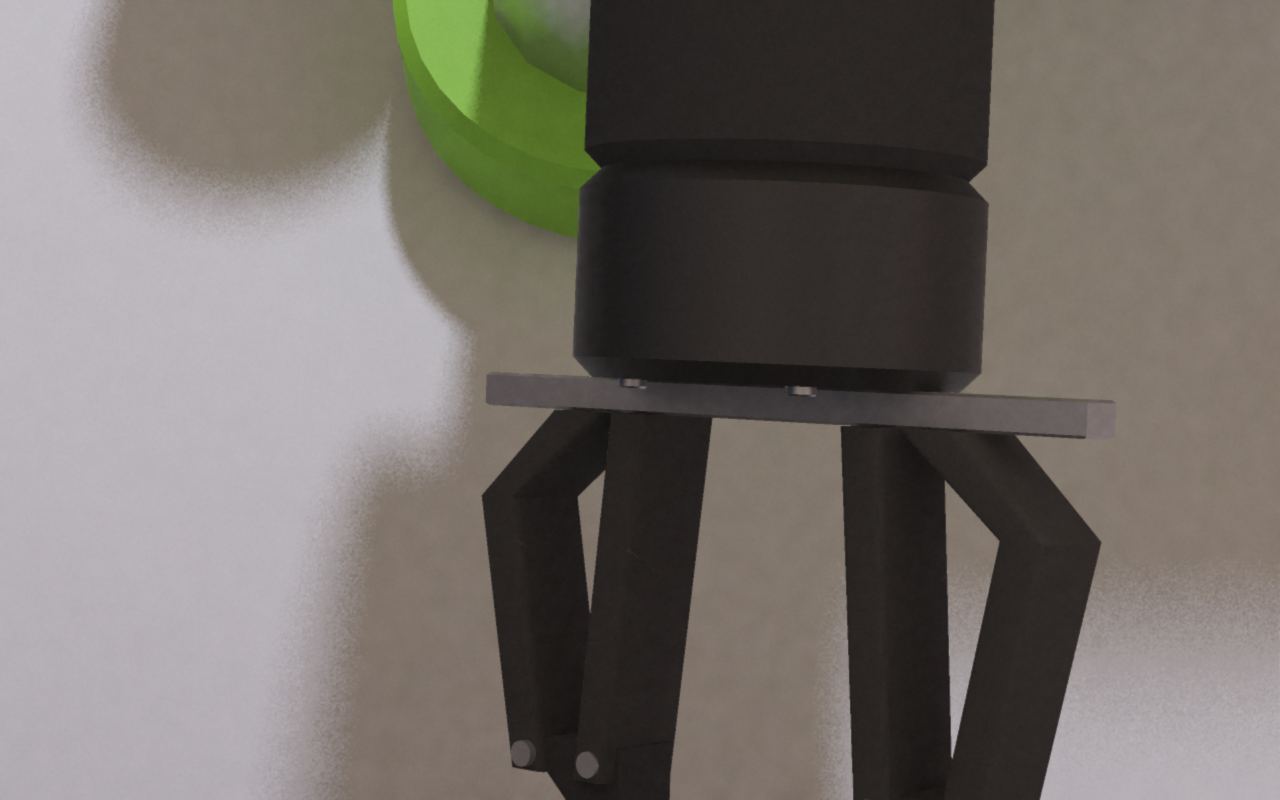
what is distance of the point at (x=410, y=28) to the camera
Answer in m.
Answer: 0.677
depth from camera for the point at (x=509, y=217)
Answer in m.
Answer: 0.690
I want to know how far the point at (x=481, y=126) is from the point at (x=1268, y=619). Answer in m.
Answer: 0.246
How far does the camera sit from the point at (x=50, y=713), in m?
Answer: 0.628
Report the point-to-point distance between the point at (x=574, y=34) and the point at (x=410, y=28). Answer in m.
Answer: 0.058
